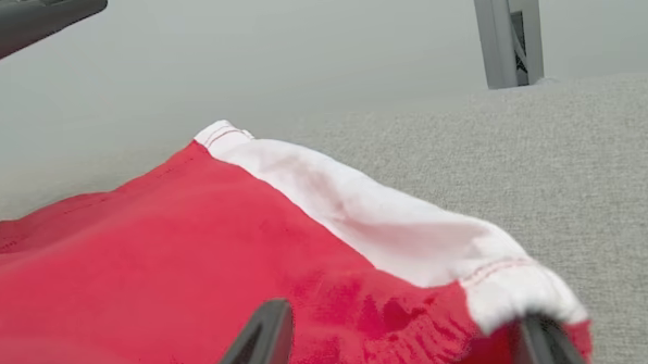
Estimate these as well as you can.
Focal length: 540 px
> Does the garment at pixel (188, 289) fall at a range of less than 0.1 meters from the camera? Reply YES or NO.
NO
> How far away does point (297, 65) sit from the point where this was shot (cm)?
Close to 70.5 centimeters.
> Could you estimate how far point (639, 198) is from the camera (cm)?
The depth is 20.2 centimeters.
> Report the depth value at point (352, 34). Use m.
I'd estimate 0.659 meters.
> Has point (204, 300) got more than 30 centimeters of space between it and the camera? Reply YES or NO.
NO
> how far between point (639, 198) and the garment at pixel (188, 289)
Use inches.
About 7.3 inches.
